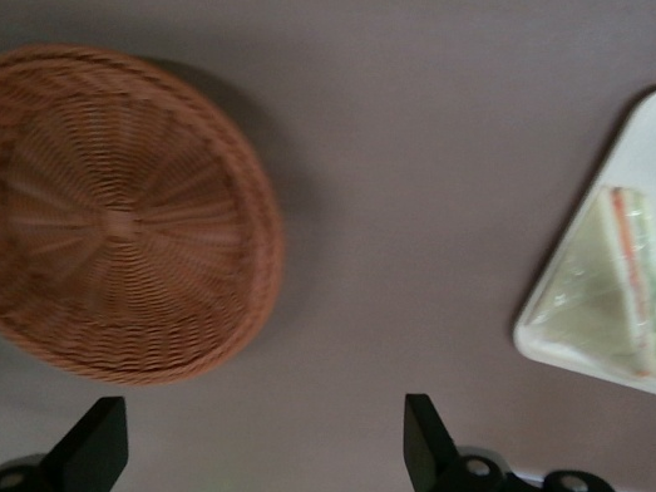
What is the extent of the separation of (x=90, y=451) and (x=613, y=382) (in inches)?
19.95

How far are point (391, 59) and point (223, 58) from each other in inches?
5.11

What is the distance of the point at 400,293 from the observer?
17.97 inches

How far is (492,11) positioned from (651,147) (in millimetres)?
169

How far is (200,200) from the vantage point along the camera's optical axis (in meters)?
0.412

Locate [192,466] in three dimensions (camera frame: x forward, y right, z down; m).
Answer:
(0.575, -0.159, 0.259)

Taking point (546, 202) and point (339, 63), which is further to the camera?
point (546, 202)

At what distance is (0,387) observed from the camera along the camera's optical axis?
21.29 inches

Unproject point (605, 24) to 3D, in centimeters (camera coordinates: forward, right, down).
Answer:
(34.8, 20.2, -16.2)

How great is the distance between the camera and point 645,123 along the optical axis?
0.375 m

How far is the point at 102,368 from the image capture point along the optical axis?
448 mm

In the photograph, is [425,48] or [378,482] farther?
[378,482]

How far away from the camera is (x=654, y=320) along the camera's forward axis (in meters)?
0.446

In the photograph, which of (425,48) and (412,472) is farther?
(425,48)

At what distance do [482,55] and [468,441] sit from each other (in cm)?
39.7

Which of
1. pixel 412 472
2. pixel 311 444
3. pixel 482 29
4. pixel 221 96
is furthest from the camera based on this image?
pixel 311 444

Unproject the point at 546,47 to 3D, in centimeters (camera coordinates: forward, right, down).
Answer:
(35.7, 16.3, -14.8)

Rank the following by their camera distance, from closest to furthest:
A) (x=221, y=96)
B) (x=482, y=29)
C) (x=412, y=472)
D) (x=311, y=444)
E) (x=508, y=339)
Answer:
(x=412, y=472) → (x=482, y=29) → (x=221, y=96) → (x=508, y=339) → (x=311, y=444)

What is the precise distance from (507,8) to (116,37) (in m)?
0.296

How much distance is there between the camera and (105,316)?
1.534 feet

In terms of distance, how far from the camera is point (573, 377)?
486 mm

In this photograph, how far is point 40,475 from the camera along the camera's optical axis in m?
0.112

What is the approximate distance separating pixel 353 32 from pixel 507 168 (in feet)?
0.544
